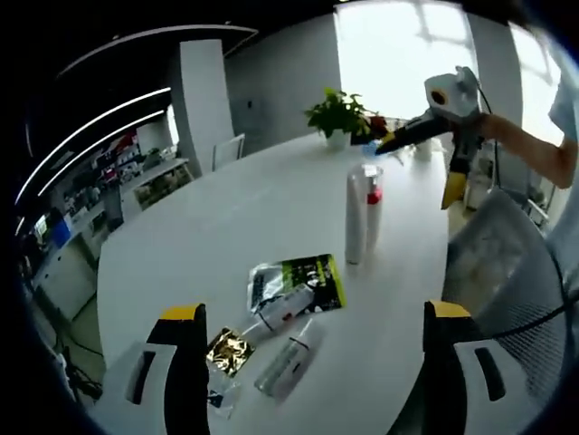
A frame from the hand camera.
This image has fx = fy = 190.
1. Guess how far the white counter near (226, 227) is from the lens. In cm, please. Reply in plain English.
The estimated depth of the white counter near (226, 227) from the camera is 49.3 cm.
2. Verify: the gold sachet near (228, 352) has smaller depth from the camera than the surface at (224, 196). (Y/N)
Y
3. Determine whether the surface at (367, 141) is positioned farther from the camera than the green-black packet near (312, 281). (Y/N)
Y
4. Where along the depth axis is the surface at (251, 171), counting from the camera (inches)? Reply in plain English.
The camera sees the surface at (251, 171) at a depth of 34.5 in.
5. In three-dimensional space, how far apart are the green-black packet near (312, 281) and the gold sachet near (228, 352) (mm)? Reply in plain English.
Straight-line distance, the green-black packet near (312, 281) to the gold sachet near (228, 352): 182 mm.
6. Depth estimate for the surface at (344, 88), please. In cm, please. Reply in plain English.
The depth of the surface at (344, 88) is 192.5 cm.
